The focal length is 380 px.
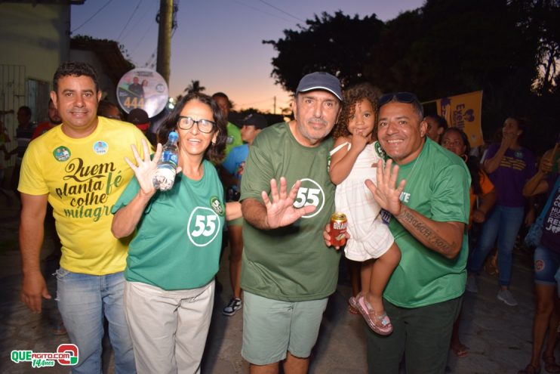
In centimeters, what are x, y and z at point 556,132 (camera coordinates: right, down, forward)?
(663, -130, 923)

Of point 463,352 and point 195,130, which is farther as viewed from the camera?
point 463,352

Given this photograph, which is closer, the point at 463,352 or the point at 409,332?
the point at 409,332

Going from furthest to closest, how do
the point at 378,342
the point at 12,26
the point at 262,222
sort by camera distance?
the point at 12,26
the point at 378,342
the point at 262,222

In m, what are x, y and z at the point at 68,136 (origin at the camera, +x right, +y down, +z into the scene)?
(-1.43, -0.34, 2.61)

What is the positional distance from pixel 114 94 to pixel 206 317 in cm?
2166

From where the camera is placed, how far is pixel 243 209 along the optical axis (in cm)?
242

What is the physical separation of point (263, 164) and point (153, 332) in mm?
1232

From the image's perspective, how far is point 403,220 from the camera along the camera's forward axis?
2266 mm

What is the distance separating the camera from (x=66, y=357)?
3229 millimetres

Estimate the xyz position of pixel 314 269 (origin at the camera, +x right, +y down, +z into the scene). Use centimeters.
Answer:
(23, 56, 263)

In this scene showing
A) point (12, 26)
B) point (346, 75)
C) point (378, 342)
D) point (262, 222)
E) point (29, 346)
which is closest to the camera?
point (262, 222)

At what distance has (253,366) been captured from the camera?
2725 mm

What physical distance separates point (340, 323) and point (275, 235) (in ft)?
8.23

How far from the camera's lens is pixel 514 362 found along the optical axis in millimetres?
3959

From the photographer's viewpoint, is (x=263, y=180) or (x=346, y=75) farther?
(x=346, y=75)

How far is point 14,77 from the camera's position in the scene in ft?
40.9

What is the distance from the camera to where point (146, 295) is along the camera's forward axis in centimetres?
230

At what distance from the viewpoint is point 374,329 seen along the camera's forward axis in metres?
2.62

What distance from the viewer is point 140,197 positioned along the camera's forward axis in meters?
2.08

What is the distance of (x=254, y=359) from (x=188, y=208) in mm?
1173

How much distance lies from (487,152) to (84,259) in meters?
5.68

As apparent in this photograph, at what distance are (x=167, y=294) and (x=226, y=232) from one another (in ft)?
10.3
